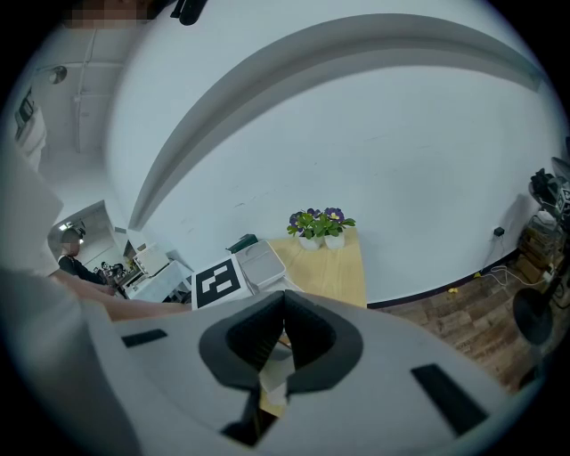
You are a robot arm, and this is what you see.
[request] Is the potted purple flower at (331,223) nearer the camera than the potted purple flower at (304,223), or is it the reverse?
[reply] the potted purple flower at (331,223)
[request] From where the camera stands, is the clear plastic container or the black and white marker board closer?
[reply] the black and white marker board
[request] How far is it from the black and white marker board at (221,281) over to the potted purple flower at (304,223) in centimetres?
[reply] 36.2 cm
